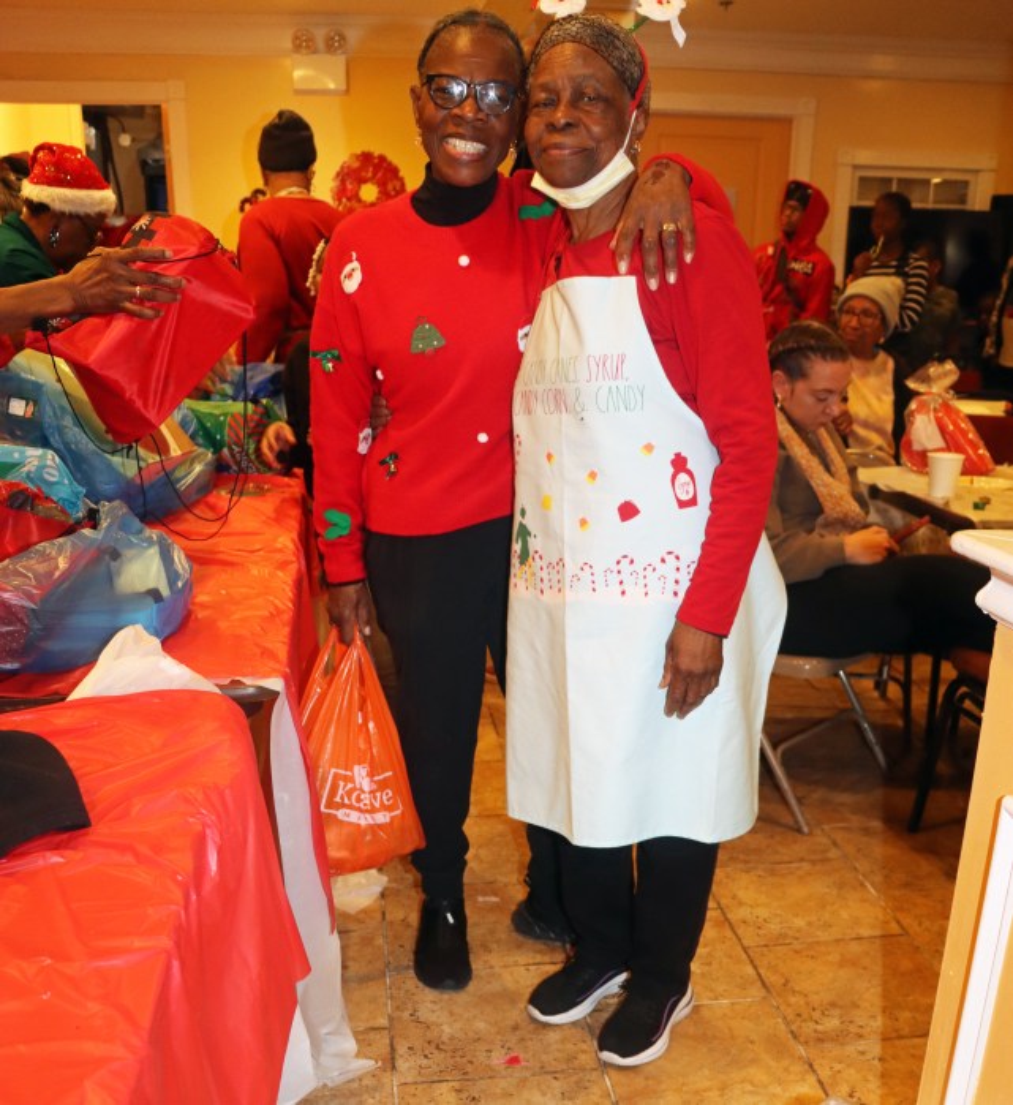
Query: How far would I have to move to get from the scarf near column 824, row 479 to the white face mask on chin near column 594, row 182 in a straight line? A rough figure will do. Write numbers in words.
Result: one hundred twenty-two centimetres
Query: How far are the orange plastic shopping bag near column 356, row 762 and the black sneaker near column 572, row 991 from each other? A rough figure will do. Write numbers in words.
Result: fifty-four centimetres
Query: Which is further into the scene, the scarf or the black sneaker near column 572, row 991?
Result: the scarf
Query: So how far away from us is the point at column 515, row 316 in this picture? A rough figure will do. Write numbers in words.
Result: two hundred fifty centimetres
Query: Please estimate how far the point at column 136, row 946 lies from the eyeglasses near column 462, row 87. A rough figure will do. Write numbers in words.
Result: one hundred thirty-six centimetres
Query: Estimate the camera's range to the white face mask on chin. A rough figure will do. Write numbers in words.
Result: two hundred thirty-three centimetres
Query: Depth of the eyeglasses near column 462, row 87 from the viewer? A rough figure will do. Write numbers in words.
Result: two hundred forty-one centimetres
